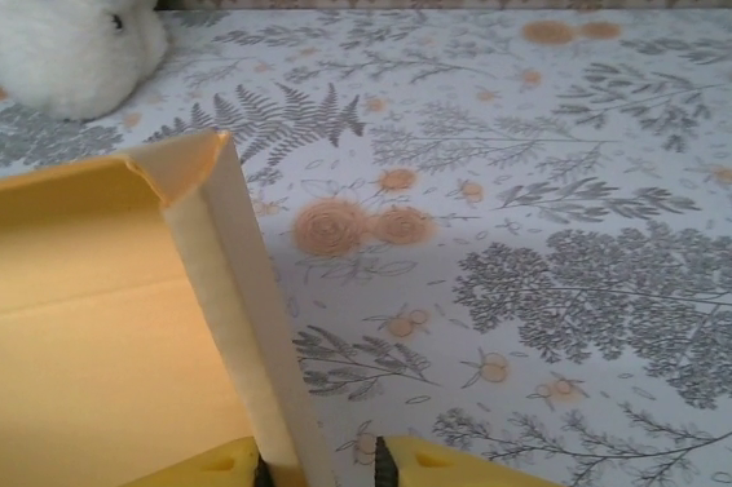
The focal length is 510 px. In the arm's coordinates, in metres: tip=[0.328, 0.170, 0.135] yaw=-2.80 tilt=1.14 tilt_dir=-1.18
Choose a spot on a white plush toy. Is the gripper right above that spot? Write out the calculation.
White plush toy: at (66, 30)
Going straight down, the gripper lands at: (328, 460)
Gap right in the image ≈ -0.172 m
Gap up in the image ≈ 0.302 m
Image right, in the arm's axes = (cos(yaw), sin(yaw)) = (cos(-2.80), sin(-2.80)) = (-0.942, -0.335)
Image up, in the arm's axes = (-sin(yaw), cos(yaw)) = (0.335, -0.942)
Move = gap right × image right + gap up × image up = -0.172 × (-0.942, -0.335) + 0.302 × (0.335, -0.942) = (0.263, -0.227) m
Target = tip + move = (0.328, 0.170) + (0.263, -0.227) = (0.591, -0.057) m
Length of the move = √(0.263² + (-0.227)²) = 0.347 m
Lined up (within 0.02 m)? 0.347 ≥ 0.02, so no
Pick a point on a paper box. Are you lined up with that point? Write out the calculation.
Paper box: at (98, 332)
Going straight down, the gripper lands at: (328, 460)
Gap right in the image ≈ -0.066 m
Gap up in the image ≈ 0.046 m
Image right, in the arm's axes = (cos(yaw), sin(yaw)) = (cos(-2.80), sin(-2.80)) = (-0.942, -0.335)
Image up, in the arm's axes = (-sin(yaw), cos(yaw)) = (0.335, -0.942)
Move = gap right × image right + gap up × image up = -0.066 × (-0.942, -0.335) + 0.046 × (0.335, -0.942) = (0.078, -0.021) m
Target = tip + move = (0.328, 0.170) + (0.078, -0.021) = (0.406, 0.149) m
Length of the move = √(0.078² + (-0.021)²) = 0.081 m
Lined up (within 0.02 m)? 0.081 ≥ 0.02, so no
